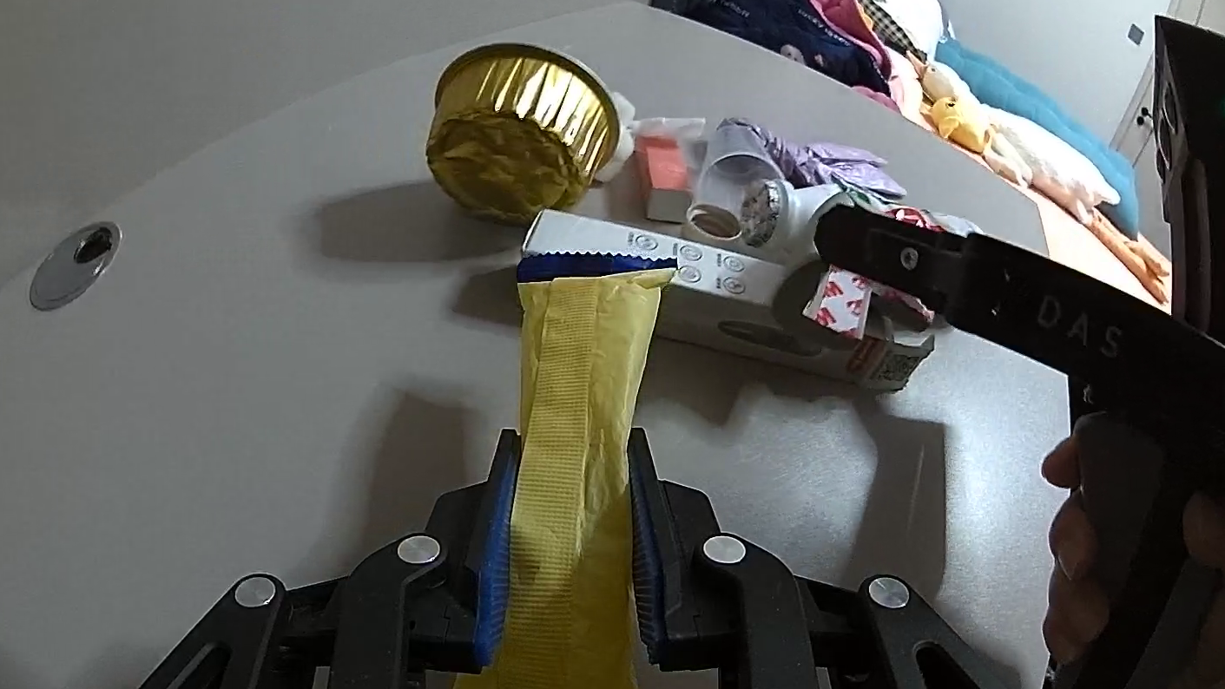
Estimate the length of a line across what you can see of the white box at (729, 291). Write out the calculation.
Physical size ≈ 3.6 cm
Edges: (714, 347), (740, 253)
Size in pixels = √((740 - 714)² + (347 - 253)²) = 98 px
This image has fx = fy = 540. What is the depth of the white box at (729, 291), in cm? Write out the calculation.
Depth = focal length × physical size / size in pixels = 540 × 3.6 / 98 = 19.8 cm
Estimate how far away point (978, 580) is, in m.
0.143
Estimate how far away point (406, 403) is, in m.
0.171
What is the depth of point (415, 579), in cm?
7.2
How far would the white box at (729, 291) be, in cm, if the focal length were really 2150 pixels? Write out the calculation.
Depth = focal length × physical size / size in pixels = 2150 × 3.6 / 98 = 79.0 cm
